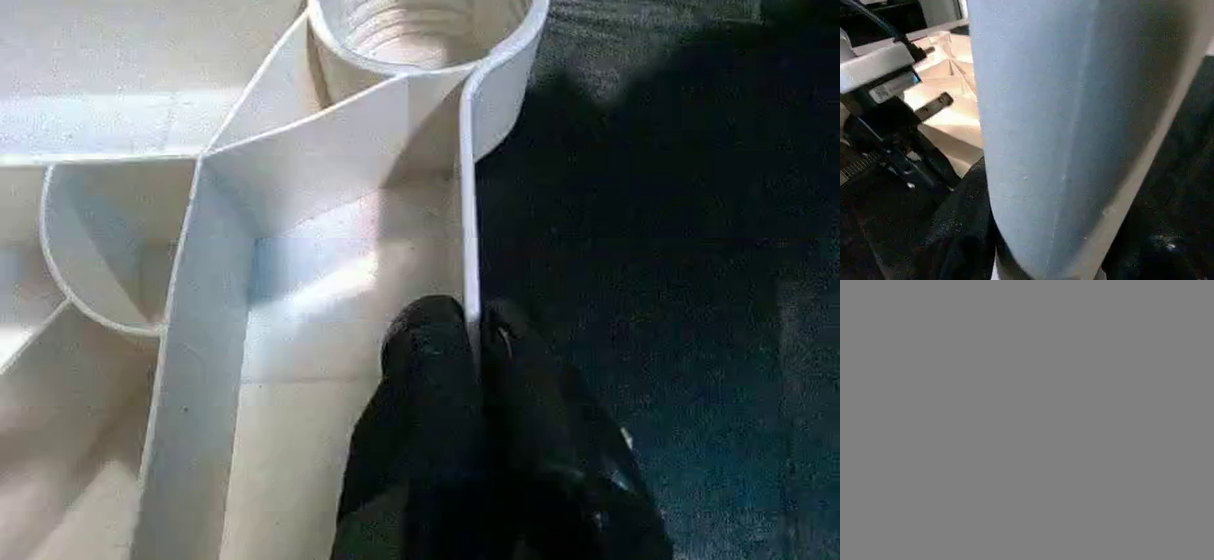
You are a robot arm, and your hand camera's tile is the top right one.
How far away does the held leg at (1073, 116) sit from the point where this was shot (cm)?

4.3 cm

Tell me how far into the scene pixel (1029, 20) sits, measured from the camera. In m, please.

0.037 m

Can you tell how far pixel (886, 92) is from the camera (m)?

0.172 m

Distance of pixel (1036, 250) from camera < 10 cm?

yes

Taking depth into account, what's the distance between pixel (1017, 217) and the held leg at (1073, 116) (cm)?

3.4 cm

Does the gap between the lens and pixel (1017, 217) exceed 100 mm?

no

